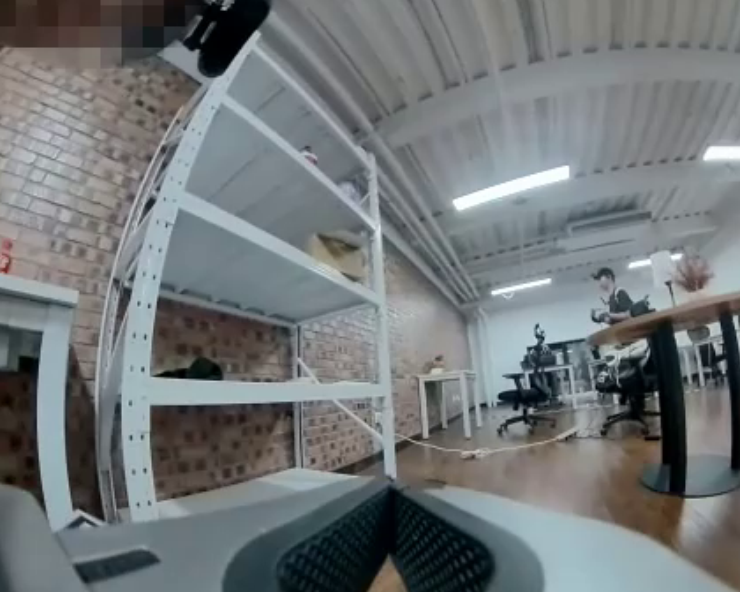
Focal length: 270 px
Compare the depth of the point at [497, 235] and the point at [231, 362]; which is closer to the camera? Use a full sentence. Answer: Between the point at [497, 235] and the point at [231, 362], the one that comes first in depth is the point at [231, 362].
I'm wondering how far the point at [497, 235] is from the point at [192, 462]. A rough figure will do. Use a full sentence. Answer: The distance separating the point at [192, 462] and the point at [497, 235] is roughly 4591mm.
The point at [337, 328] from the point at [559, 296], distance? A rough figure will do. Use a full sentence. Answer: The actual distance between the point at [337, 328] and the point at [559, 296] is close to 4980mm.
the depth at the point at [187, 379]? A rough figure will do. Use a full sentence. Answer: The distance between the lens and the point at [187, 379] is 464mm.
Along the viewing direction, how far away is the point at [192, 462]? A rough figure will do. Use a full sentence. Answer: Along the camera's viewing axis, the point at [192, 462] is 861mm out.
